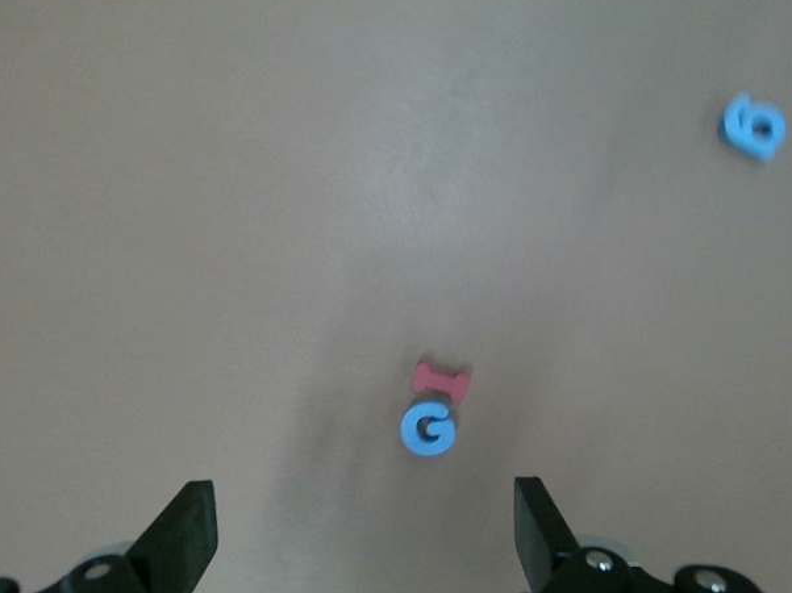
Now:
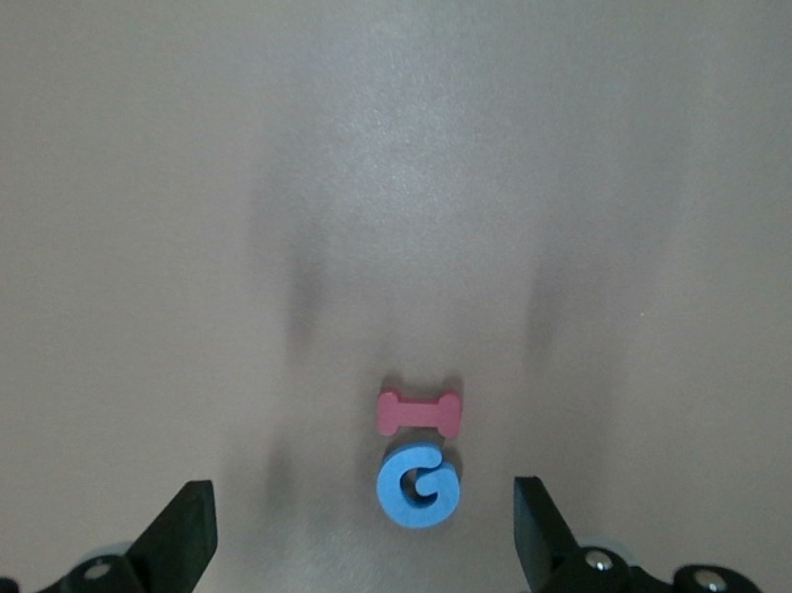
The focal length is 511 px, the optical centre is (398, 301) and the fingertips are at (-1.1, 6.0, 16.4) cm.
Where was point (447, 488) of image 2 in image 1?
[448, 433]
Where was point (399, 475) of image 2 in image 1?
[417, 419]
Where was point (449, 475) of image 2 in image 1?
[450, 425]
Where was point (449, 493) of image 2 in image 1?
[448, 436]
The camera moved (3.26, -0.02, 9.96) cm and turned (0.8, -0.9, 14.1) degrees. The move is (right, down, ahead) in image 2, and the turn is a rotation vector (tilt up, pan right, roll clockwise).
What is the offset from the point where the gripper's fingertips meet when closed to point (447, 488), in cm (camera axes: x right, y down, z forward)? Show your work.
Same point in image 1: (448, 433)
Lens distortion: small
With the camera's turn undone = (448, 433) rotated by (-0.8, 0.9, -14.1) degrees = (488, 424)
Parallax in y = 424 − 488 = -64 px
Pixels from centre = 424 − 301 = 123 px
Depth = (focal length × move down − pixels from centre × move ahead) ÷ parallax = (511 × (-0.02) − 123 × 9.96) ÷ (-64) = (-10.22 − 1225.08) ÷ (-64) = -1235.3 ÷ (-64) = 19.3 cm
Right of the camera = (x − centre x) × depth ÷ focal length = (447 − 398) × 19.3 ÷ 511 = 1.9 cm
Down from the camera = (y − centre y) × depth ÷ focal length = (488 − 301) × 19.3 ÷ 511 = 7.1 cm
From the fingertips = (right, down, depth) − fingertips = (1.9, 7.1, 19.3) − (-1.1, 6.0, 16.4) = (3.0, 1.1, 2.9) cm
Between the fingers? no
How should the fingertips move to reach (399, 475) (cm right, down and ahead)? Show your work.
Same point in image 1: (417, 419)
Lens distortion: small
With the camera's turn undone = (417, 419) rotated by (-0.8, 0.9, -14.1) degrees = (454, 417)
Parallax in y = 417 − 475 = -58 px
Pixels from centre = 417 − 301 = 116 px
Depth = (focal length × move down − pixels from centre × move ahead) ÷ parallax = (511 × (-0.02) − 116 × 9.96) ÷ (-58) = (-10.22 − 1155.36) ÷ (-58) = -1165.58 ÷ (-58) = 20.1 cm
Right of the camera = (x − centre x) × depth ÷ focal length = (399 − 398) × 20.1 ÷ 511 = 0.0 cm
Down from the camera = (y − centre y) × depth ÷ focal length = (475 − 301) × 20.1 ÷ 511 = 6.8 cm
From the fingertips = (right, down, depth) − fingertips = (0.0, 6.8, 20.1) − (-1.1, 6.0, 16.4) = (1.1, 0.8, 3.7) cm
Between the fingers? no
